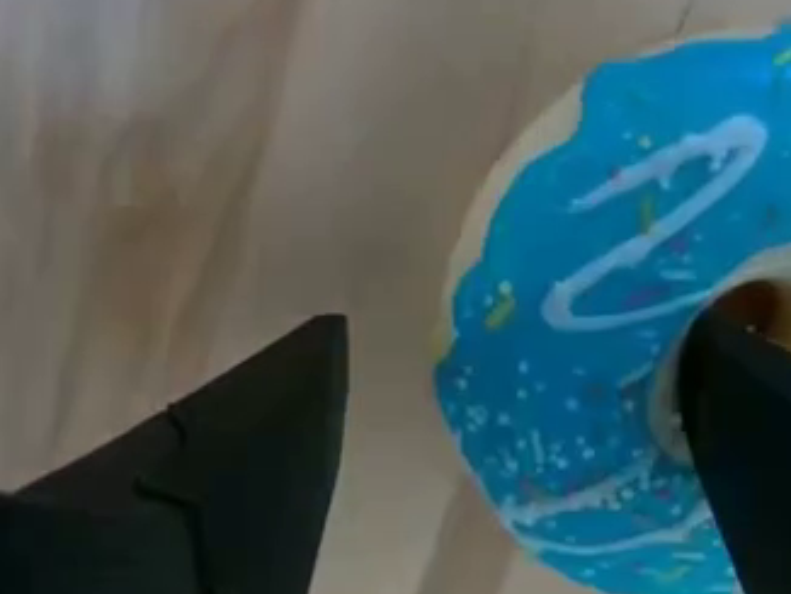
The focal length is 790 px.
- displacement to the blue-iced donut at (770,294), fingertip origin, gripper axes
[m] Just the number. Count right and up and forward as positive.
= [0.033, 0.010, -0.002]
